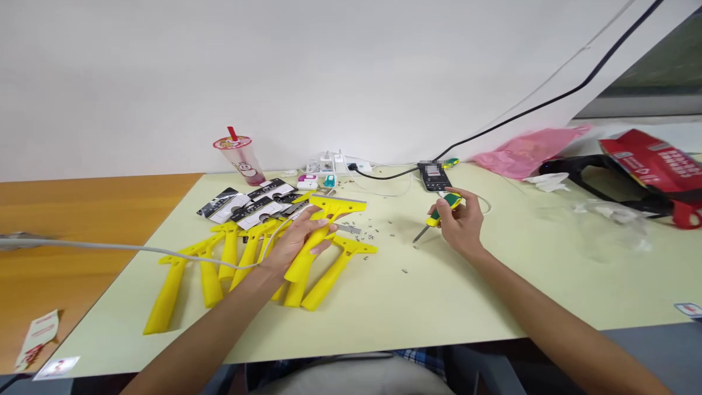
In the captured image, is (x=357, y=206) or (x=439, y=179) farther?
(x=439, y=179)

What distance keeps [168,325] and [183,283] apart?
0.277ft

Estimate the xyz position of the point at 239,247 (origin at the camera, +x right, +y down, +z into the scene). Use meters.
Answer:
(-0.251, 0.150, 0.401)

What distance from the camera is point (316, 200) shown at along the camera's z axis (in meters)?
0.33

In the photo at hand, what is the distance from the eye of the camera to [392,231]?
0.45 meters

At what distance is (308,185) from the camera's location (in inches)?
21.96

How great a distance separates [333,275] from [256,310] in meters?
0.14

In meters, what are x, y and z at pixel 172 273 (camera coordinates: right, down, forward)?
(-0.350, 0.198, 0.339)

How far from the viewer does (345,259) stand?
0.38 metres

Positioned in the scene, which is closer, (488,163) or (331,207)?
(331,207)

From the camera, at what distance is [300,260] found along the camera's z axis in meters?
0.28

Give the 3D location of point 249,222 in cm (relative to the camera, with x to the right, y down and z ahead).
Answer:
(-24.7, 7.9, 43.3)

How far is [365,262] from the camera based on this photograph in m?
0.38

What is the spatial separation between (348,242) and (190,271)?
13.16 inches

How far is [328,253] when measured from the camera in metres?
0.39

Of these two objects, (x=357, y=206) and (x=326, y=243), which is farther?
(x=357, y=206)

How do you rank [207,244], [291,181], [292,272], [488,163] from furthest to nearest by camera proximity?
1. [488,163]
2. [291,181]
3. [207,244]
4. [292,272]

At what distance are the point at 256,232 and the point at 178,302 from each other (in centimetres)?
20.3

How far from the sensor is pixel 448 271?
0.38 m

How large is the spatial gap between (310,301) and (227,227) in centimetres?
29.6

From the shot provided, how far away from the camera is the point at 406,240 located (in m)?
0.43

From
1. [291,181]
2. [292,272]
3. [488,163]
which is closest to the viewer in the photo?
[292,272]

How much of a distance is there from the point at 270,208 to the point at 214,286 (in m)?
0.23
